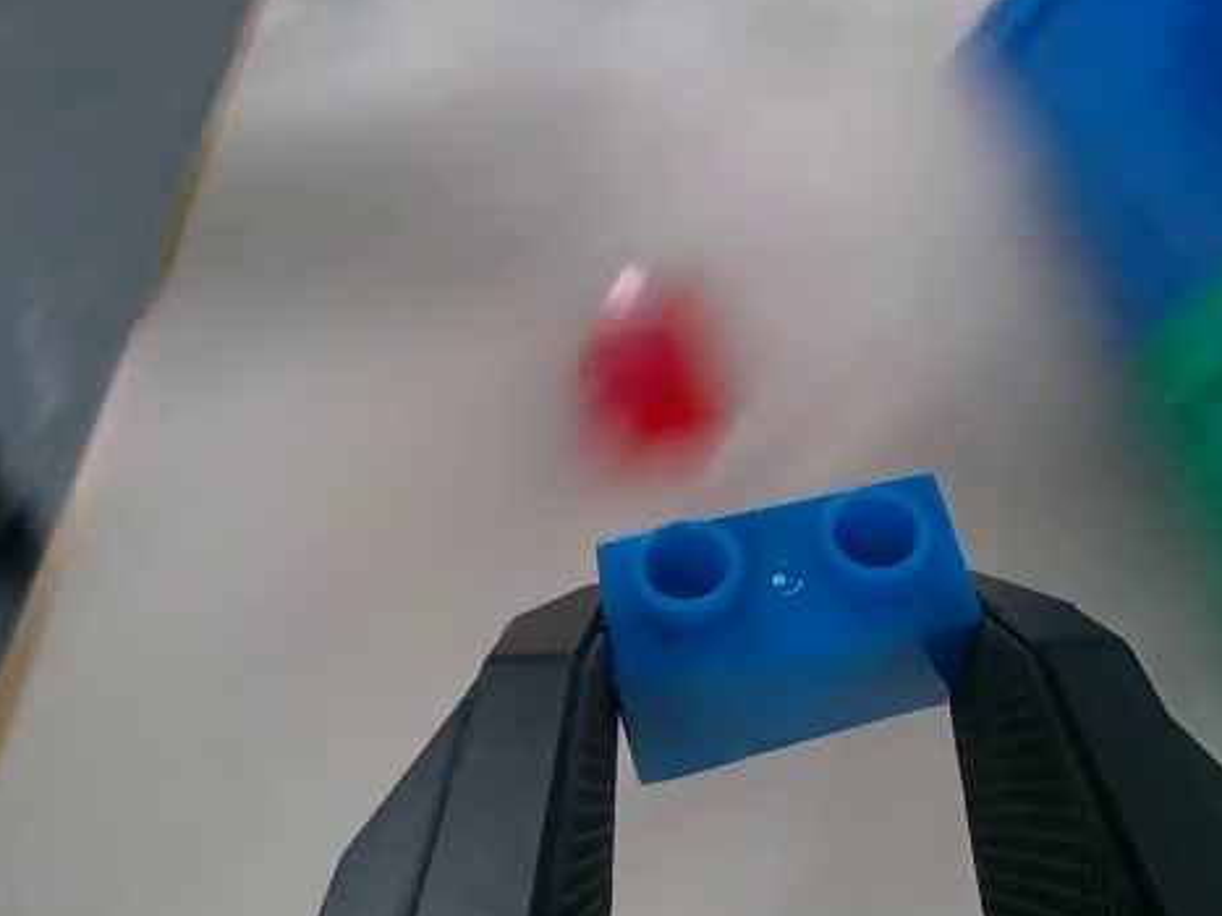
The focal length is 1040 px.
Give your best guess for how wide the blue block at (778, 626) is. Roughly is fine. 3 centimetres.
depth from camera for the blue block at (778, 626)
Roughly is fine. 9 centimetres.
